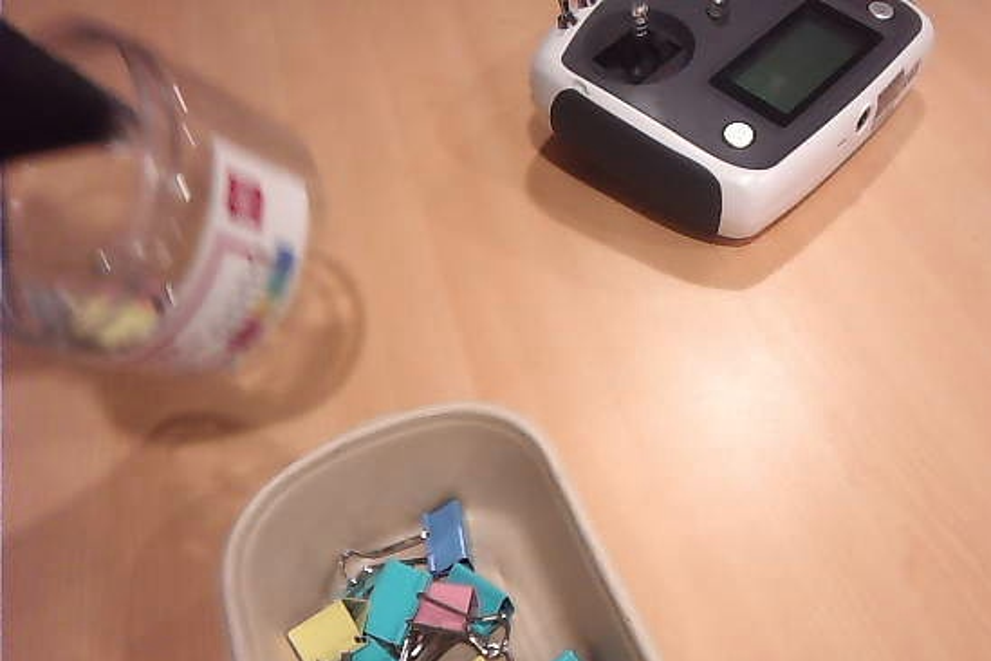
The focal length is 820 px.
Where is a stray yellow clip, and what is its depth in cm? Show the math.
Position in the image: (331, 633)
Opposite edges: (318, 613), (344, 653)
Size in pixels = sqrt((344 - 318)^2 + (653 - 613)^2) = 48 px
True size ≈ 1.5 cm
Depth = focal length * true size / size in pixels = 820 * 1.5 / 48 = 25.6 cm
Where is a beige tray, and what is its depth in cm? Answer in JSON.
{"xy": [363, 488], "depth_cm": 29.6}
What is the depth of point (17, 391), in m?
0.381
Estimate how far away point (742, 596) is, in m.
0.294
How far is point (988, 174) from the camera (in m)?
0.398
